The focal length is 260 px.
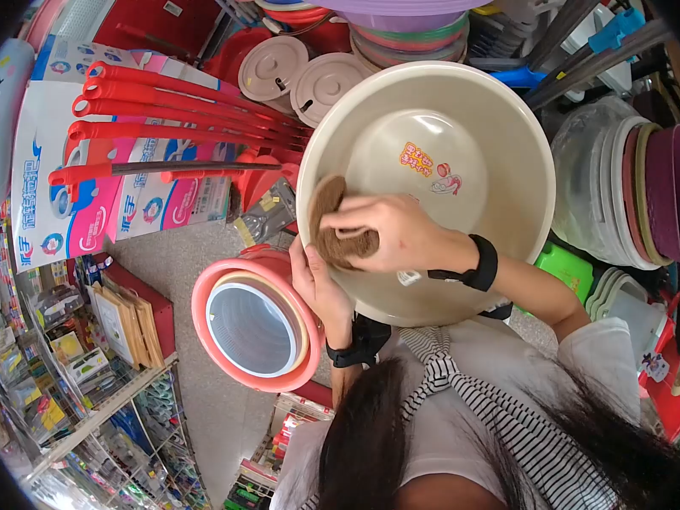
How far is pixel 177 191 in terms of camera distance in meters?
0.609

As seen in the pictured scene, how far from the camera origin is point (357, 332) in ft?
1.186

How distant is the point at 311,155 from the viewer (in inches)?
10.03

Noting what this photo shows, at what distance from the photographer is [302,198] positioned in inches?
10.78

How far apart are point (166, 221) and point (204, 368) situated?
0.945m

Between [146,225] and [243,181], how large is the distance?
0.380m

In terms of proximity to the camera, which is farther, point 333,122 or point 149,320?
point 149,320

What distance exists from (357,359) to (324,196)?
20.8cm

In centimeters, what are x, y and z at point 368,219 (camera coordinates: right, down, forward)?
(2.7, -3.4, 24.6)

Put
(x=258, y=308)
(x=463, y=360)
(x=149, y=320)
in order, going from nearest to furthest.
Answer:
1. (x=463, y=360)
2. (x=258, y=308)
3. (x=149, y=320)

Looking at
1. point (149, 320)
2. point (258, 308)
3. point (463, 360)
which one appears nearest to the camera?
point (463, 360)

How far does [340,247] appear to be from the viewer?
0.851 ft

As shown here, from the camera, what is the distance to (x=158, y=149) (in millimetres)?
465

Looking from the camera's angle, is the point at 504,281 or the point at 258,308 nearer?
the point at 504,281

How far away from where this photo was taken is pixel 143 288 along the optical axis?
113.5 cm

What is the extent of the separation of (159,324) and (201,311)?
75.9 centimetres

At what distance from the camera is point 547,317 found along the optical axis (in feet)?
0.775

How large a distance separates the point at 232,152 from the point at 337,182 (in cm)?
71.4

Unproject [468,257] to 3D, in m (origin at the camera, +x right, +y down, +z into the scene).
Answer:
(0.128, 0.003, 0.239)

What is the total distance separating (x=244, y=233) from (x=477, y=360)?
88.6 centimetres

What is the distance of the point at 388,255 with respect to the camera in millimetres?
256

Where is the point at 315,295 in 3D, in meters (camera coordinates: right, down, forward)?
(-0.028, 0.047, 0.297)
